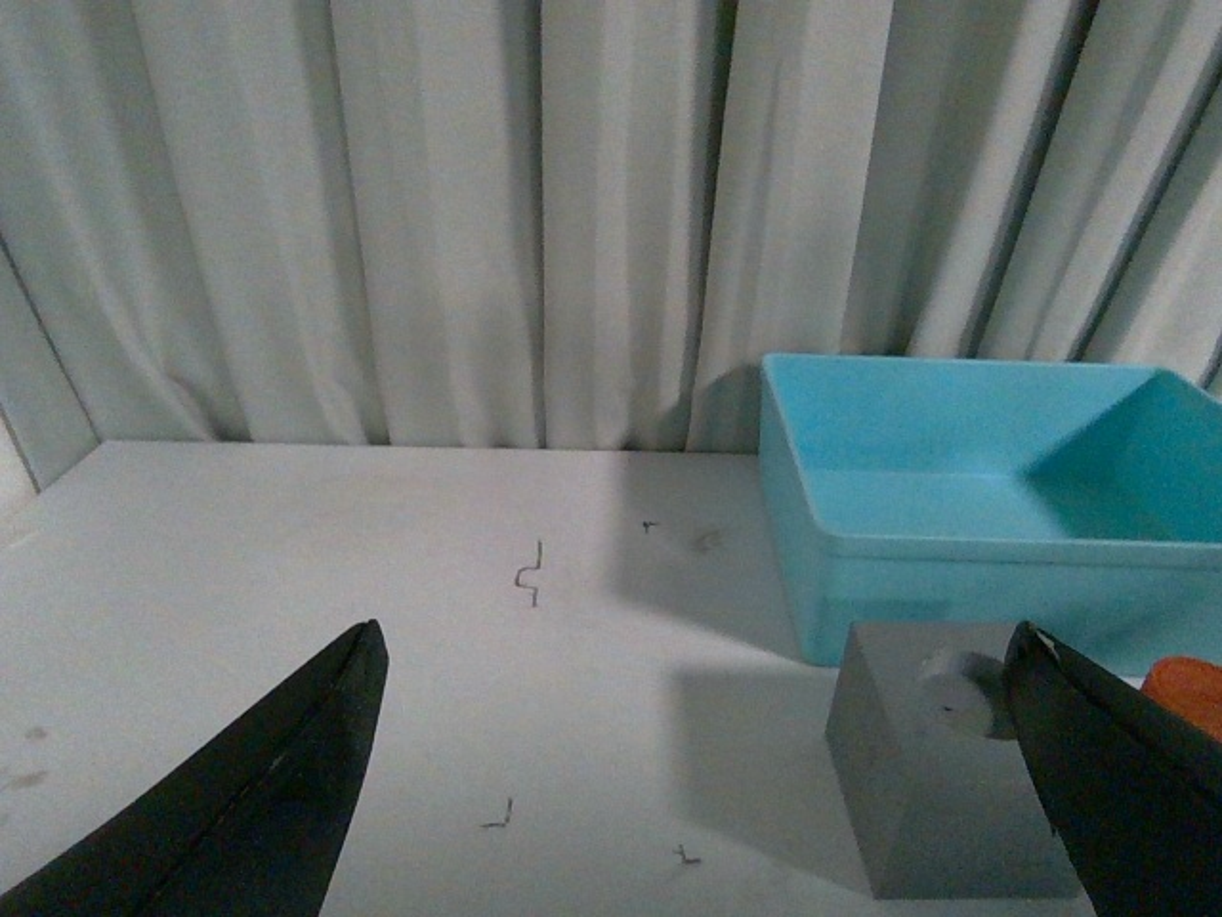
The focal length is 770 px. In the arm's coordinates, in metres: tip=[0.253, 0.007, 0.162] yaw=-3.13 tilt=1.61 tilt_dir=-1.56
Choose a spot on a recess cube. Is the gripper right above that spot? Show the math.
Recess cube: at (936, 803)
Spot straight below the gripper: below the picture
Offset right in the picture ≈ 0.123 m
Offset up in the picture ≈ 0.120 m
Picture right, in the arm's axes = (cos(yaw), sin(yaw)) = (cos(-3.13), sin(-3.13)) = (-1.000, -0.012)
Picture up, in the arm's axes = (-sin(yaw), cos(yaw)) = (0.012, -1.000)
Move = offset right × picture right + offset up × picture up = 0.123 × (-1.000, -0.012) + 0.120 × (0.012, -1.000) = (-0.122, -0.121) m
New position = tip + move = (0.253, 0.007) + (-0.122, -0.121) = (0.131, -0.114) m
Distance to move = √((-0.122)² + (-0.121)²) = 0.172 m
Lined up (within 0.02 m)? 0.172 ≥ 0.02, so no
